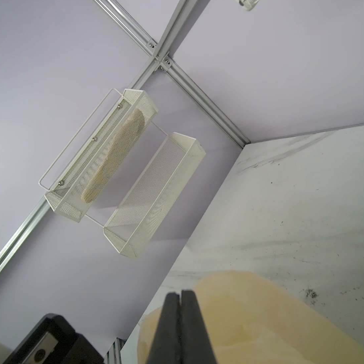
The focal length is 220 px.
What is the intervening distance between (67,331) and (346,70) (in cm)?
50.6

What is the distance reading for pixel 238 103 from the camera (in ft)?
2.14

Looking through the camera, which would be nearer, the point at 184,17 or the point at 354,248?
the point at 354,248

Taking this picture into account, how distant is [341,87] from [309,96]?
64 mm

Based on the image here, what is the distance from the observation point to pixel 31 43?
1.855 feet

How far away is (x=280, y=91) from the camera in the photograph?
1.680ft

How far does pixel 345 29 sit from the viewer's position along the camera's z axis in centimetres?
33.5

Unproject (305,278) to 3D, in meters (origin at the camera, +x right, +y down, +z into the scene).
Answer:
(0.189, 0.139, 0.351)

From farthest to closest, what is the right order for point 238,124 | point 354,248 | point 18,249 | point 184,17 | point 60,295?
point 238,124 > point 60,295 > point 18,249 > point 184,17 > point 354,248

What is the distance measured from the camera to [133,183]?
0.67 metres

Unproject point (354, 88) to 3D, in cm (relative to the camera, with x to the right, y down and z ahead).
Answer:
(30.9, -15.6, 40.0)

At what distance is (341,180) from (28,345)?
464 millimetres

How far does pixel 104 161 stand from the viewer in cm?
50.9

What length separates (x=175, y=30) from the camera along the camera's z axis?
529mm

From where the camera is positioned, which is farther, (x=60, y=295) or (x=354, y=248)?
(x=60, y=295)

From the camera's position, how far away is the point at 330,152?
1.485 ft

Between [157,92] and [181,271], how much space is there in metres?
0.50

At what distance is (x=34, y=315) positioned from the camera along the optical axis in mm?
610

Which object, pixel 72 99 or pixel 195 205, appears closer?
pixel 72 99

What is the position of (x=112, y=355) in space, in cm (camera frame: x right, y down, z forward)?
(-20.4, 47.4, 66.7)

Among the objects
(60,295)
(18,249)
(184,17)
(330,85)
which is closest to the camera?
(330,85)

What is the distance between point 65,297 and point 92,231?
185 mm

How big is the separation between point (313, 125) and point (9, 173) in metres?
0.76
